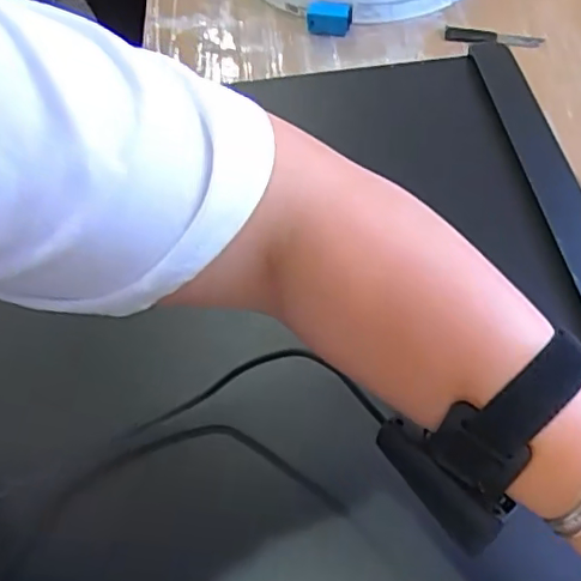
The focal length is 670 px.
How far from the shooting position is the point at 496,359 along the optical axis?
24.3 centimetres

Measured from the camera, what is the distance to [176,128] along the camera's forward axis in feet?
0.75

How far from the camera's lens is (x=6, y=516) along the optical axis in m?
0.43

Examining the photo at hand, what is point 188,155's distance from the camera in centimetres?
22.9

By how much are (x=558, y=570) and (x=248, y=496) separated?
19.3 centimetres

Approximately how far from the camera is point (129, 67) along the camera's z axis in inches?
8.93

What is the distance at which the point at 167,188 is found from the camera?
225 millimetres

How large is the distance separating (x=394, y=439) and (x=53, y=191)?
182mm

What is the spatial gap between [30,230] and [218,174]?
60mm

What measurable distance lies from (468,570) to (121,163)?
30.6 cm

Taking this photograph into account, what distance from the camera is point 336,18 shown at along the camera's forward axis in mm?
740

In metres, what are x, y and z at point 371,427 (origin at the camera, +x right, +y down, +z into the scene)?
(0.055, 0.088, 0.430)

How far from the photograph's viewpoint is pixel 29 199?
211 mm

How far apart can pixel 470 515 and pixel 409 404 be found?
2.73 inches

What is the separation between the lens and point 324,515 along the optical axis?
41.4cm

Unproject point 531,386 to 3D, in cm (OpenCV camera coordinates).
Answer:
(9.2, 3.6, 24.1)

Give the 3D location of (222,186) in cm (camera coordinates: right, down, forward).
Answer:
(-2.1, -3.6, 23.5)
